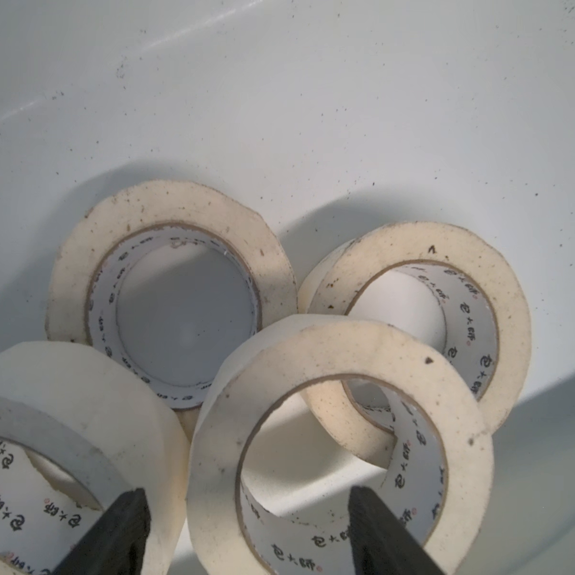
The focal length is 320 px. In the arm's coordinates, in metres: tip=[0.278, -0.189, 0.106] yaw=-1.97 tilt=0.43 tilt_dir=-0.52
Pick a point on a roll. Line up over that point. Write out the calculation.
Roll: at (50, 404)
Spot straight below the gripper: (249, 452)
Error right in the image ≈ -0.066 m
Error up in the image ≈ 0.018 m
Image right, in the arm's axes = (cos(yaw), sin(yaw)) = (cos(-1.97), sin(-1.97)) = (-0.389, -0.921)
Image up, in the arm's axes = (-sin(yaw), cos(yaw)) = (0.921, -0.389)
Move = error right × image right + error up × image up = -0.066 × (-0.389, -0.921) + 0.018 × (0.921, -0.389) = (0.042, 0.054) m
New position = tip + move = (0.278, -0.189) + (0.042, 0.054) = (0.320, -0.135) m
Length of the move = √(0.042² + 0.054²) = 0.068 m
Lined up before moving (within 0.02 m)? 0.068 ≥ 0.02, so no
